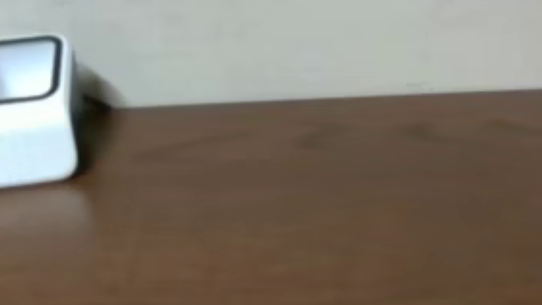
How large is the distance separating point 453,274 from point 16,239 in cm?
28.8

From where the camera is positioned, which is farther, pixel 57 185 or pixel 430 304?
pixel 57 185

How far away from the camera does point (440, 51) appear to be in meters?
0.59

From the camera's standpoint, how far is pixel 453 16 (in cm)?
57.2

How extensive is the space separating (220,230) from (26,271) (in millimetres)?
126

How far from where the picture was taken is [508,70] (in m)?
0.59

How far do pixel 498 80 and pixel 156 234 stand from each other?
362 mm

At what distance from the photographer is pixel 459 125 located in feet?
1.77

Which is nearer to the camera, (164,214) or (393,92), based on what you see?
(164,214)

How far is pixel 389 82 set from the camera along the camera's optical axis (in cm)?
60.1

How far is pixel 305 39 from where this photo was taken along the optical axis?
1.919 ft

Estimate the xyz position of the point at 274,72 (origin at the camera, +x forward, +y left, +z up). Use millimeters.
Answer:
(599, -4, 74)

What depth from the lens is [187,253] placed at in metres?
0.40

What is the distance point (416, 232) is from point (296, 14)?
0.833 feet

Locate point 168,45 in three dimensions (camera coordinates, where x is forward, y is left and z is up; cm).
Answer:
(59.0, 9.5, 9.8)

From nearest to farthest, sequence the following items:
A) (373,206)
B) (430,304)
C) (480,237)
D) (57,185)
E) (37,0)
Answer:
(430,304) → (480,237) → (373,206) → (57,185) → (37,0)

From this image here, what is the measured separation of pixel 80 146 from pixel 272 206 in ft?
0.58

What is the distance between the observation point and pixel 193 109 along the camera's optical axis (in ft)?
1.97

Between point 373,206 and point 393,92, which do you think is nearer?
point 373,206

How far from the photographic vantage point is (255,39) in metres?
0.59

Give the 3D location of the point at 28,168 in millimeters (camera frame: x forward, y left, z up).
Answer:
(484, 186, -12)

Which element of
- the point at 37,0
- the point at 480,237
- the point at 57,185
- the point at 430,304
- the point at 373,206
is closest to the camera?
the point at 430,304

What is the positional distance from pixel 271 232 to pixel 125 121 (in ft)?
0.77
